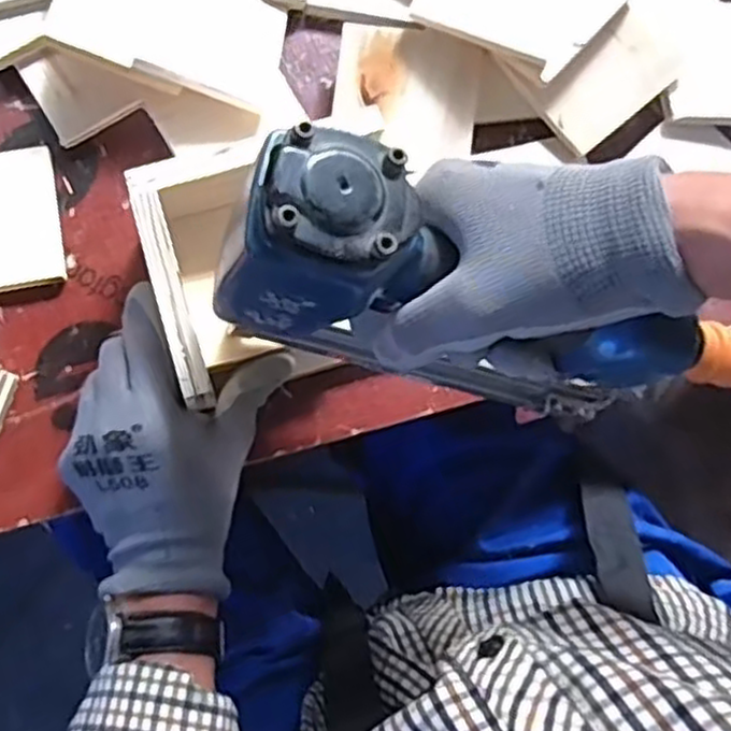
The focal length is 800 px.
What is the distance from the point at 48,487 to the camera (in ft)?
1.484

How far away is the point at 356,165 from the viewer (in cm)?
28.9

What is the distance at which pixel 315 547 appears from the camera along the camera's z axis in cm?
102.7

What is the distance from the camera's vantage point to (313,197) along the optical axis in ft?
0.917

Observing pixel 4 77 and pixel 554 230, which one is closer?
pixel 554 230

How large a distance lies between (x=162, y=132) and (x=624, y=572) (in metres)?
0.386

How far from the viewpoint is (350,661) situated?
48.6cm

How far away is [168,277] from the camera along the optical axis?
1.291 feet

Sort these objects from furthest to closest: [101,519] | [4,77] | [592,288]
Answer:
[4,77] > [101,519] > [592,288]

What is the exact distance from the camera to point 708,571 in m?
0.603

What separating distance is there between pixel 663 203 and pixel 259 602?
1.282 ft

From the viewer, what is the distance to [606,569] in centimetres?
50.2

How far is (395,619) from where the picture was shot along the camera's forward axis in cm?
49.8

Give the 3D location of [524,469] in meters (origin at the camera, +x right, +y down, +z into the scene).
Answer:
(0.107, 0.072, 0.600)

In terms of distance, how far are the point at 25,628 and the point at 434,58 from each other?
91.0 centimetres

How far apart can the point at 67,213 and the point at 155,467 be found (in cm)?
19.1

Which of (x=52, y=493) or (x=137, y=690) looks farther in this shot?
(x=52, y=493)

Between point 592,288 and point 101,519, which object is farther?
point 101,519

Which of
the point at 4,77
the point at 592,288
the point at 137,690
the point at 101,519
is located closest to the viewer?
the point at 592,288

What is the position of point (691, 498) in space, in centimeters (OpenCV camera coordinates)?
(30.8, 12.6, 85.4)

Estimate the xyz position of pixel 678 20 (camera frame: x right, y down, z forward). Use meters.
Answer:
(0.197, -0.224, 0.542)

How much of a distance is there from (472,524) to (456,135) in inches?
10.63

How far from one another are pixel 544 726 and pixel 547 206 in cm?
17.6
